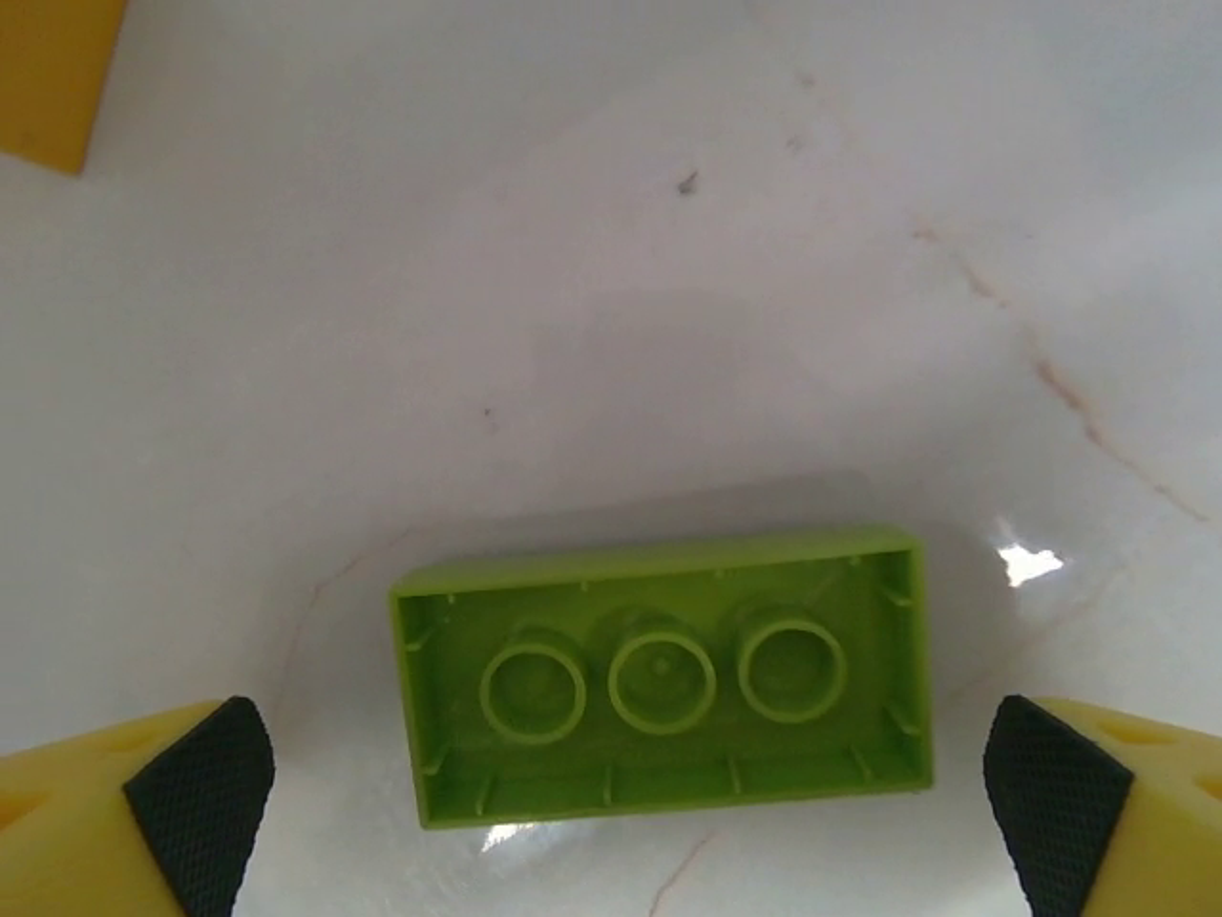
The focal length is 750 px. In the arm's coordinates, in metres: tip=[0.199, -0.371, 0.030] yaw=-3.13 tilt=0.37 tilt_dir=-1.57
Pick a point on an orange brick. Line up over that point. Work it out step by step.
Orange brick: pixel (48, 77)
Spot straight below the gripper: (624, 727)
Error right in the picture ≈ -0.069 m
Error up in the picture ≈ 0.082 m
Picture right, in the arm's axes = (cos(yaw), sin(yaw)) = (cos(-3.13), sin(-3.13)) = (-1.000, -0.012)
Picture up, in the arm's axes = (-sin(yaw), cos(yaw)) = (0.012, -1.000)
Move = error right * picture right + error up * picture up = -0.069 * (-1.000, -0.012) + 0.082 * (0.012, -1.000) = (0.070, -0.081) m
Target = tip + move = (0.199, -0.371) + (0.070, -0.081) = (0.269, -0.452) m
Length of the move = sqrt(0.070^2 + (-0.081)^2) = 0.107 m
Lined up already (within 0.02 m)? 0.107 >= 0.02, so no
